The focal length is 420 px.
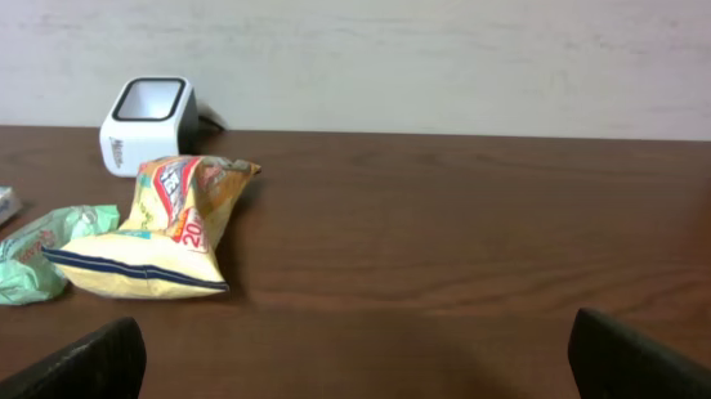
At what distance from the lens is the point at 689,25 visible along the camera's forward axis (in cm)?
54.0

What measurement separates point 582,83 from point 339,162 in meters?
0.358

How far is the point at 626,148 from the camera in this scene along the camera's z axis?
58.8 centimetres

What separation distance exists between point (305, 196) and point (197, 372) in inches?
9.01

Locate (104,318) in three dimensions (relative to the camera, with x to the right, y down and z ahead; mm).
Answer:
(-187, 89, 306)

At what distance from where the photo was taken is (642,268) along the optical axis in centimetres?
36.8

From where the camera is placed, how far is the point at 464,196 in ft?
1.532

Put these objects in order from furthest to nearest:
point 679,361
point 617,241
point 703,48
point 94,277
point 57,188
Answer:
point 703,48 > point 57,188 > point 617,241 > point 94,277 > point 679,361

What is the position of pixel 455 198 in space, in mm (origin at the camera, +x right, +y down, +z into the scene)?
(110, -1, 461)

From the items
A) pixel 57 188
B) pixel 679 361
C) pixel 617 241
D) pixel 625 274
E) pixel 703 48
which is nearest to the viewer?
pixel 679 361

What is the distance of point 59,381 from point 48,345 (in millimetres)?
280

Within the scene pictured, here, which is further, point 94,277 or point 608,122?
point 608,122

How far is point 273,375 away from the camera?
0.270m

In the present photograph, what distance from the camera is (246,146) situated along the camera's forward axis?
56.9 cm

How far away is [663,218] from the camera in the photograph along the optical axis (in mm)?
438

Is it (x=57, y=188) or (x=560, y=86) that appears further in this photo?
(x=560, y=86)

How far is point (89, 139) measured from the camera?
57.5 cm

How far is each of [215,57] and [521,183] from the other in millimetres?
428

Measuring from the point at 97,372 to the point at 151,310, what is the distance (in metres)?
0.266

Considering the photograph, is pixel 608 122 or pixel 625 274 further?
pixel 608 122

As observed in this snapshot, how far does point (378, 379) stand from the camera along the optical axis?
269 millimetres

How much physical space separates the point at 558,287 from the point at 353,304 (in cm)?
17.1

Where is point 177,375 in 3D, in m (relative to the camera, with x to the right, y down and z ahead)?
(-0.116, 0.114, 0.268)
